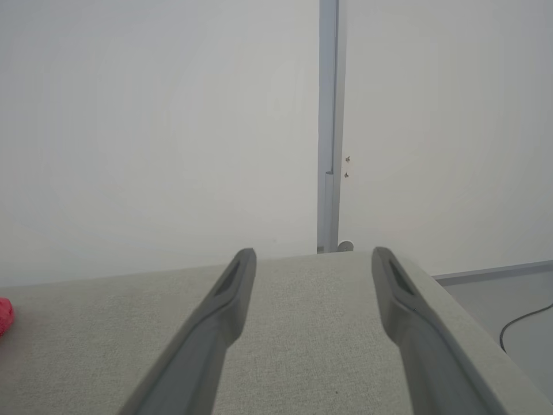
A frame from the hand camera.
1. From the camera's point of view, which is nearer: the point at x=529, y=217 or the point at x=123, y=163? Tell me briefly.
That's the point at x=123, y=163.
2. Is the point at x=425, y=400 farther from the camera than the point at x=37, y=153?
Nope
3. Compute the depth of the point at x=173, y=112 in camera coordinates. Tell me briefly.
Its depth is about 0.53 meters.
4. How much distance separates the camera from the point at x=59, y=107? Tell me briefly.
0.50 meters.
5. What's the camera's distance to the point at x=77, y=81? Tell me briefly.
0.49 meters, roughly.
6. Please give distance of the point at x=173, y=112 from the point at x=59, y=107. Tell me briefly.
0.18 meters
